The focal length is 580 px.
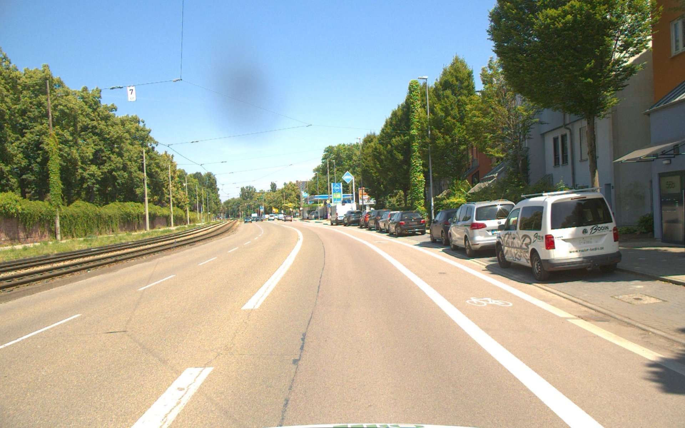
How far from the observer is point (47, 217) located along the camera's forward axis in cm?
4545

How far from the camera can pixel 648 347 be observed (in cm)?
689

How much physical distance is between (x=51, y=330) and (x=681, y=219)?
16583mm

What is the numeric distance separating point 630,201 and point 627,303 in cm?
1619

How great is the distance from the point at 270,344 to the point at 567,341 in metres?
3.70

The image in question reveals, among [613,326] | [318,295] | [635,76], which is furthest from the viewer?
[635,76]

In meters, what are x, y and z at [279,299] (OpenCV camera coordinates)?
(-1.23, 1.53, 10.34)

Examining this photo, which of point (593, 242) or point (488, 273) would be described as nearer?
point (593, 242)

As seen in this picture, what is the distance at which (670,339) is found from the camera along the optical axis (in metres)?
7.35

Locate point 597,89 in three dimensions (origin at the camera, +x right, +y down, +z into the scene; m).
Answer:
(8.56, -3.96, 19.78)

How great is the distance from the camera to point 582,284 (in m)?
11.8

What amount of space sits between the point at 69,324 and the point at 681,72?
2103 cm

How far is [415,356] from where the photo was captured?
634 centimetres

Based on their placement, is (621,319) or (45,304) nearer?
(621,319)

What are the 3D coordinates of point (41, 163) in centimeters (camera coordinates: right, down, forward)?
(-2817, -408, 5285)

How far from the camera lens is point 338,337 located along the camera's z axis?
7.26 m

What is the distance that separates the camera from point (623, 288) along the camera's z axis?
1089 centimetres

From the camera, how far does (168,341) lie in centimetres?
734

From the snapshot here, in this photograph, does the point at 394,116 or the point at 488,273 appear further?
the point at 394,116

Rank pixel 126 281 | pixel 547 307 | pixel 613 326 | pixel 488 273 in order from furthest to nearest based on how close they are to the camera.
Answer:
pixel 126 281
pixel 488 273
pixel 547 307
pixel 613 326

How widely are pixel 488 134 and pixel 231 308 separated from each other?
849 inches

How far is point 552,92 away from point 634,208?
6.69 metres

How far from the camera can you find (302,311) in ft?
30.2
